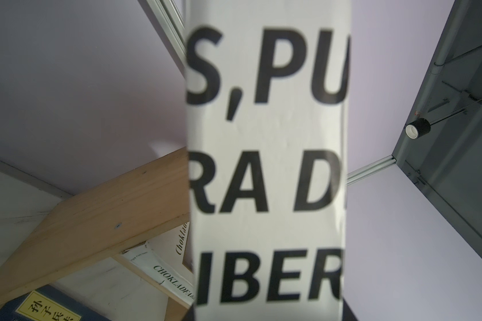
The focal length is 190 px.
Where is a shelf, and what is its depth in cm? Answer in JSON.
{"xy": [98, 209], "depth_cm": 32.3}
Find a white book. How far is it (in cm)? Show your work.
Location: (268, 166)
Endpoints: (188, 171), (346, 171)
Span in the image = 346 − 188 = 158 px
True span ≈ 4.2 cm
Distance = focal length × true span ÷ span in the image = 190 × 4.2 ÷ 158 = 5.1 cm
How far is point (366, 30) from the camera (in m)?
0.40
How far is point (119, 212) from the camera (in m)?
0.30
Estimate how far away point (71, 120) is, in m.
0.35
